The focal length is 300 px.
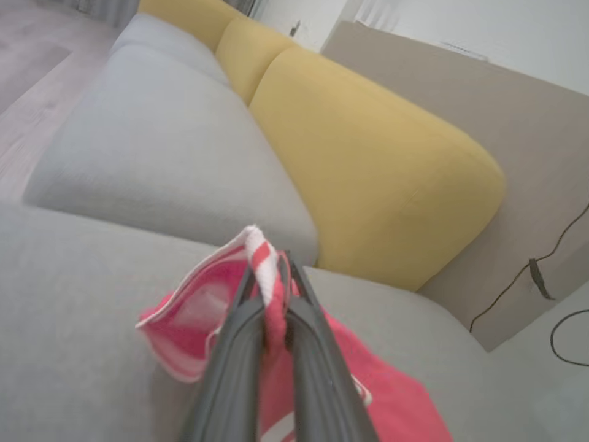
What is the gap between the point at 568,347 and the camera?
0.755 meters

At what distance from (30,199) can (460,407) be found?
685 millimetres

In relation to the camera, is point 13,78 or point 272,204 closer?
point 272,204

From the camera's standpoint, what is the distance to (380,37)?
1.340m

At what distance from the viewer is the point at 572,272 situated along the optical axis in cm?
67.8

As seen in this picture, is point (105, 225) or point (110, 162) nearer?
point (105, 225)

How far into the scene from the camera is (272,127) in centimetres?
119.0

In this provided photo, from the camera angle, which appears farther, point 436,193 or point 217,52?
point 217,52

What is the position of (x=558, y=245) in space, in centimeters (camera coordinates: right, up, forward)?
(56.0, -5.3, 65.8)

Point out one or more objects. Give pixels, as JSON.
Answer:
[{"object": "white-and-red striped hem", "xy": [259, 246]}]

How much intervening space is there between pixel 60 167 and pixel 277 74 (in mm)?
1070

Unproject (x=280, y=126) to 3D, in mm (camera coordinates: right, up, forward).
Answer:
(-52, 348, 1127)

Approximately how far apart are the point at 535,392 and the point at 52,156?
47.70 inches

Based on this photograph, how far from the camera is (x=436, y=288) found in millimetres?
829

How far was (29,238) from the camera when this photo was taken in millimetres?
255

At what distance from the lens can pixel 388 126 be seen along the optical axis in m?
0.724

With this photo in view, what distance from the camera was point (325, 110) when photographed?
3.059 ft

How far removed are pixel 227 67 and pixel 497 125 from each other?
1.588 meters
